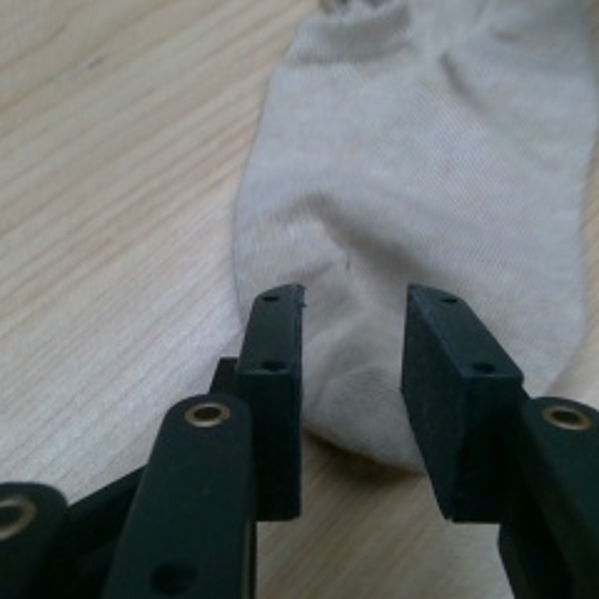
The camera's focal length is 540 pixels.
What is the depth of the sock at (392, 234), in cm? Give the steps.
Real size: about 8.4 cm
Edge pixels: (235, 234), (580, 234)
Size in the image = 580 - 235 = 345 px
Depth = focal length * real size / size in the image = 540 * 8.4 / 345 = 13.1 cm
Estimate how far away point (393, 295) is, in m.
0.114
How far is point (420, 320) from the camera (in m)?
0.086
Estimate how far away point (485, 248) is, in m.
0.118
